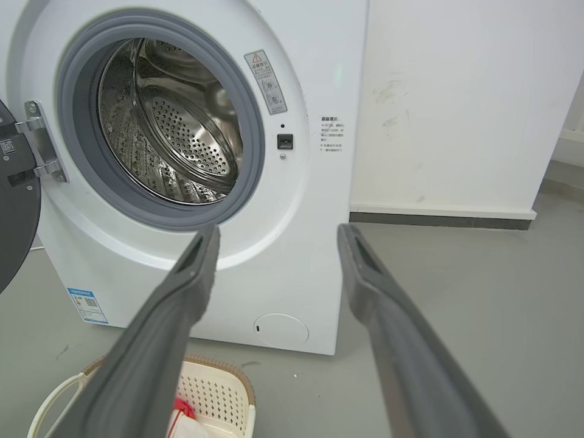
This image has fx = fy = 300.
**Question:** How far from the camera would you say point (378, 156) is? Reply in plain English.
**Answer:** Roughly 1017 mm from the viewpoint.

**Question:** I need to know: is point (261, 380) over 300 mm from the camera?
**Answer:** Yes

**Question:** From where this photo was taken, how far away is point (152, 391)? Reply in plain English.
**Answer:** Point (152, 391) sits about 61 mm away.

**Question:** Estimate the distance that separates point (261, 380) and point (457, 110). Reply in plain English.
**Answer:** 913 mm or so.

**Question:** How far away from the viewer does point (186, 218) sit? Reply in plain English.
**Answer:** It's about 524 mm away.

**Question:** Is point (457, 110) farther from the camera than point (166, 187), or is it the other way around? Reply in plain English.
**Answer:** The more distant is point (457, 110).

